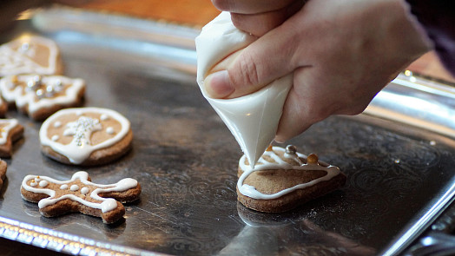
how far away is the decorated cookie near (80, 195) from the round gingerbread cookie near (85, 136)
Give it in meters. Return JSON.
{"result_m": 0.070}
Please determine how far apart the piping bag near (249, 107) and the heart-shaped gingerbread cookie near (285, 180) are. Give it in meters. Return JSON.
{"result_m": 0.059}
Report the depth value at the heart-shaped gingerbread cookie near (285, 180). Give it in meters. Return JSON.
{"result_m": 0.531}
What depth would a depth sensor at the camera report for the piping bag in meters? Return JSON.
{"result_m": 0.494}
